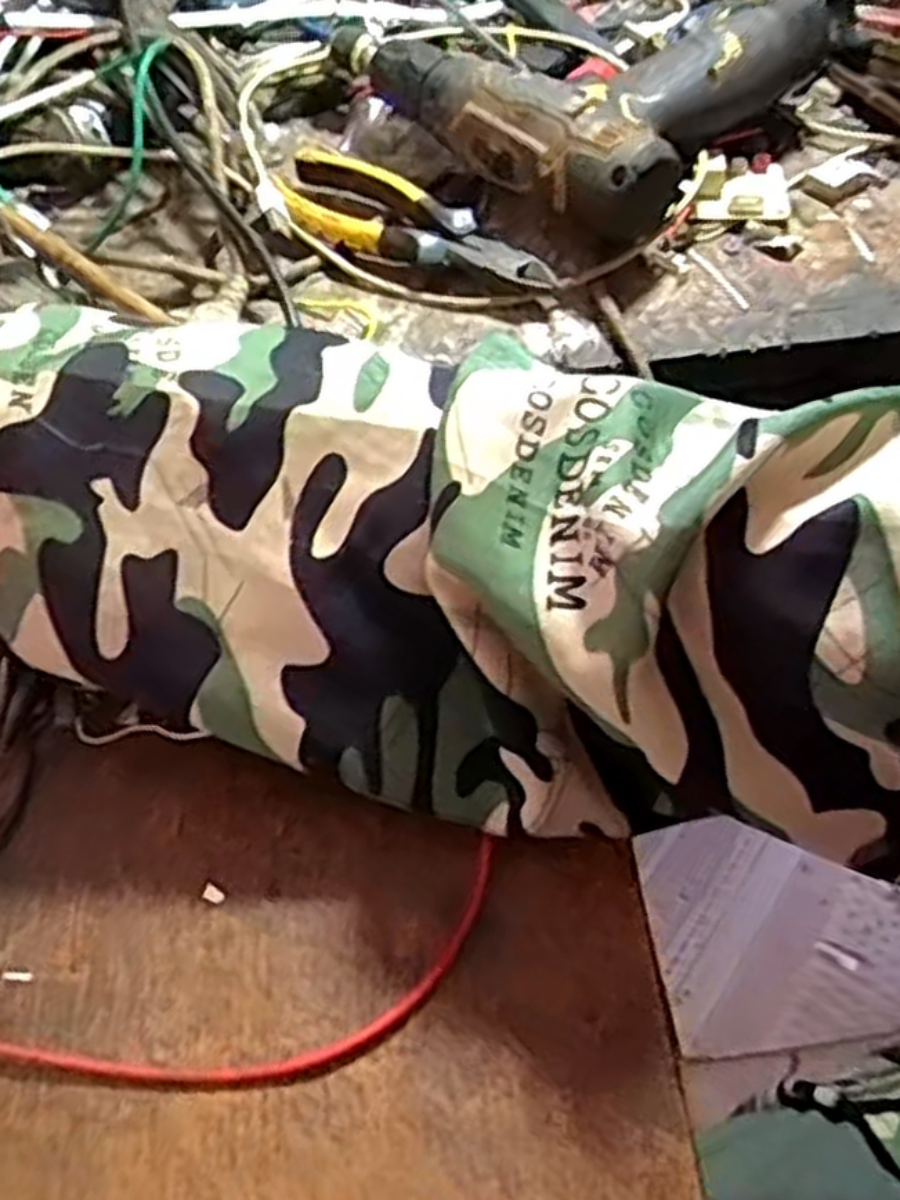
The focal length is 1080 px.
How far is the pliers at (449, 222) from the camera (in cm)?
52.6
